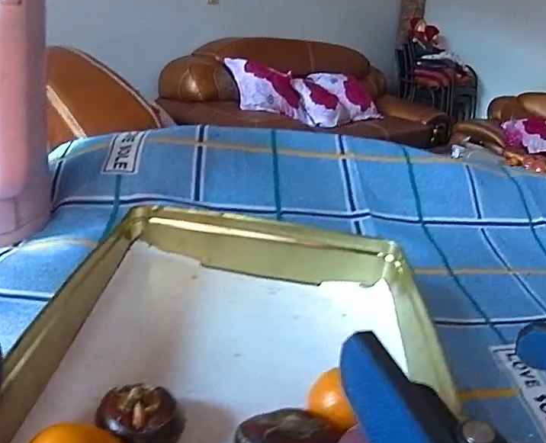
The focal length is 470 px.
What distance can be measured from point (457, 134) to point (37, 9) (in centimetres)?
352.2

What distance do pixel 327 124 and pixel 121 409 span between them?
8.633 feet

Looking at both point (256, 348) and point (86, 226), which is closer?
point (256, 348)

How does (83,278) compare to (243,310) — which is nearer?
(83,278)

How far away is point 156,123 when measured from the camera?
1.28 m

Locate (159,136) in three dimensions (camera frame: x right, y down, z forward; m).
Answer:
(-0.117, -0.089, 0.473)

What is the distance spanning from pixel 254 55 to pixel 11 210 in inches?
108.56

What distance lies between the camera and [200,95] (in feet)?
8.30

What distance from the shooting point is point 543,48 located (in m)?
3.53

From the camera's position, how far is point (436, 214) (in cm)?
48.0

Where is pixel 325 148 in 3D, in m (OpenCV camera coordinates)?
(0.060, -0.079, 0.507)

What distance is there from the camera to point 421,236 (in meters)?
0.45

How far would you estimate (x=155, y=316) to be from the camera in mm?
280

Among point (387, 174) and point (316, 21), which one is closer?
point (387, 174)

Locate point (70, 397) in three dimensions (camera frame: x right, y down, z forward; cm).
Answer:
(-9.7, 9.0, 20.6)

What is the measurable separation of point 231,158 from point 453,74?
12.639 ft

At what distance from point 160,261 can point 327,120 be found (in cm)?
249.9

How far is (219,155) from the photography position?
0.47 metres

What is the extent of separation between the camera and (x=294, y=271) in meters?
0.34

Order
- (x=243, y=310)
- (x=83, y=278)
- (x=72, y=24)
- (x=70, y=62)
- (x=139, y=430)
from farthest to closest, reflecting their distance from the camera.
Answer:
1. (x=72, y=24)
2. (x=70, y=62)
3. (x=243, y=310)
4. (x=83, y=278)
5. (x=139, y=430)

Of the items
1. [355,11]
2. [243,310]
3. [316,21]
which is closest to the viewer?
[243,310]

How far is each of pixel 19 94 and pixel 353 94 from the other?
9.941ft

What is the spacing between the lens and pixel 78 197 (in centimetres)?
41.7
